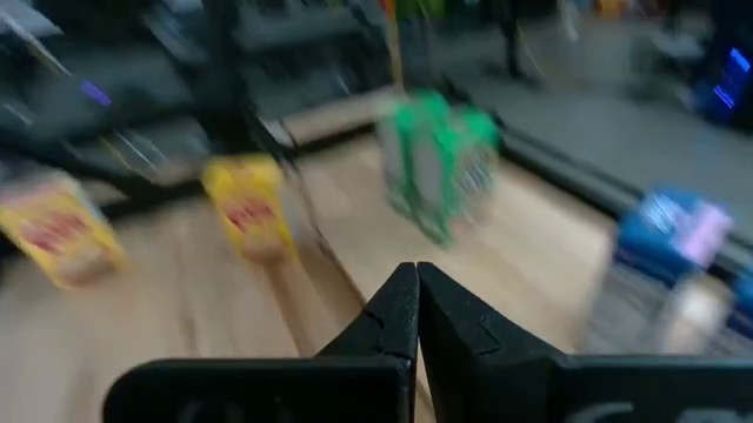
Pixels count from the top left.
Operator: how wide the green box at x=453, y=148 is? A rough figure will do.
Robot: 84 millimeters
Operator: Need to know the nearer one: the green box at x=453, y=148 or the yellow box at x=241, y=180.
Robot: the green box
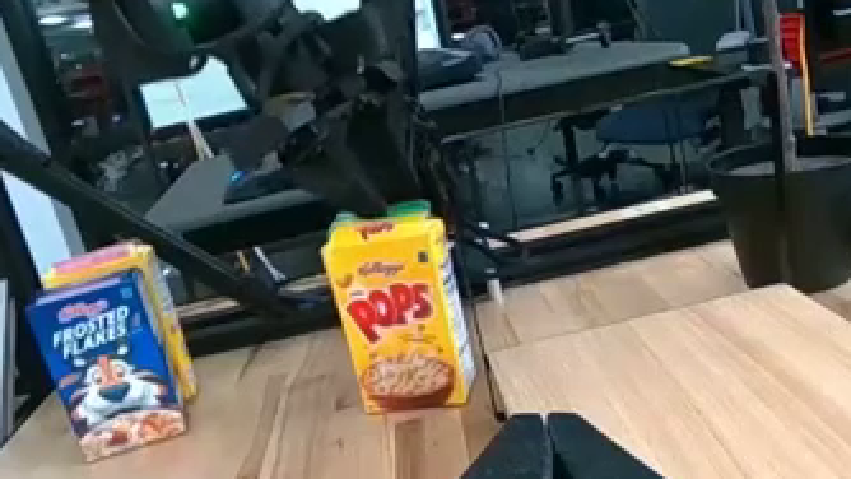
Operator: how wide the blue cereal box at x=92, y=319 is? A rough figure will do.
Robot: 76 millimeters
